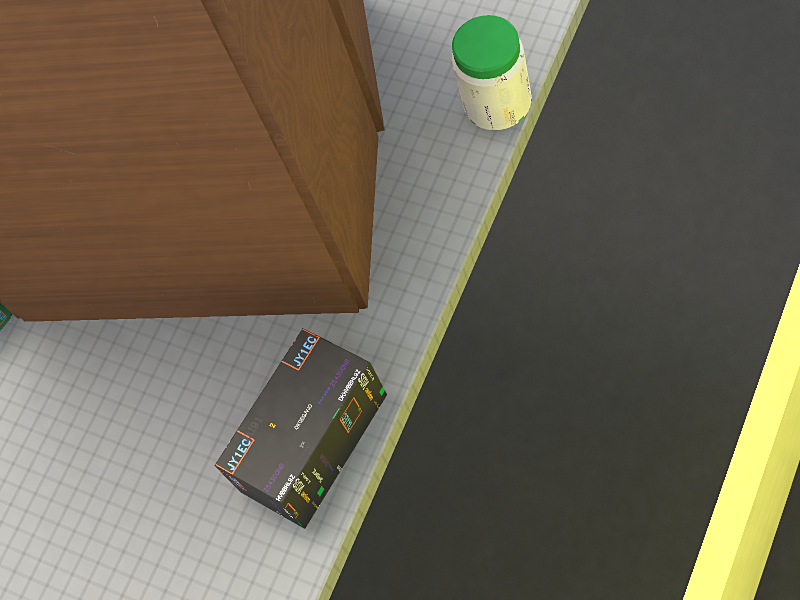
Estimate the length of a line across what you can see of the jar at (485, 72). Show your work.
Real size ≈ 5.8 cm
Endpoints: (456, 79), (525, 65)
Size in the image = √((525 - 456)² + (79 - 65)²) = 70 px
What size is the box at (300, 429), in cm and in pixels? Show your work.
Real size ≈ 13.6 cm
Endpoints: (257, 501), (348, 352)
Size in the image = √((348 - 257)² + (501 - 352)²) = 175 px
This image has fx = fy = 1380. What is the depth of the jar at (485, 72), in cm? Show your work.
Distance = focal length × real size / size in the image = 1380 × 5.8 / 70 = 114.3 cm
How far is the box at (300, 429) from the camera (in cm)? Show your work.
Distance = focal length × real size / size in the image = 1380 × 13.6 / 175 = 107.2 cm
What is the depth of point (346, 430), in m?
1.079
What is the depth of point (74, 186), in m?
0.980
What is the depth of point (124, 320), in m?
1.199
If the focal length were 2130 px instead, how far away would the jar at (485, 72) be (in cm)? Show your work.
Distance = focal length × real size / size in the image = 2130 × 5.8 / 70 = 176.5 cm
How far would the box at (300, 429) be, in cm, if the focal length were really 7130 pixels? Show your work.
Distance = focal length × real size / size in the image = 7130 × 13.6 / 175 = 554.1 cm
